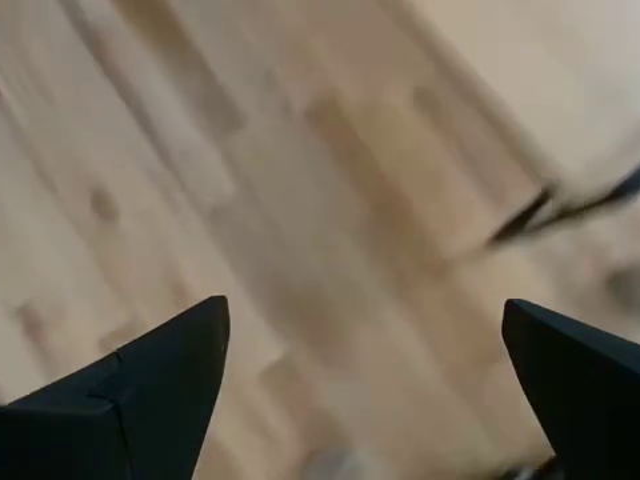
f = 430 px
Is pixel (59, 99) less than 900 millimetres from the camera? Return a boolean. true
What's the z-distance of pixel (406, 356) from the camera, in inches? approximately 14.7 inches
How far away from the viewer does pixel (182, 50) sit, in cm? approximately 41.5 centimetres
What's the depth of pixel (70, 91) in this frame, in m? approximately 0.411 metres
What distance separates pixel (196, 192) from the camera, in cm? approximately 39.6 centimetres
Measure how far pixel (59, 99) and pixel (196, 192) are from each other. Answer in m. approximately 0.160 metres
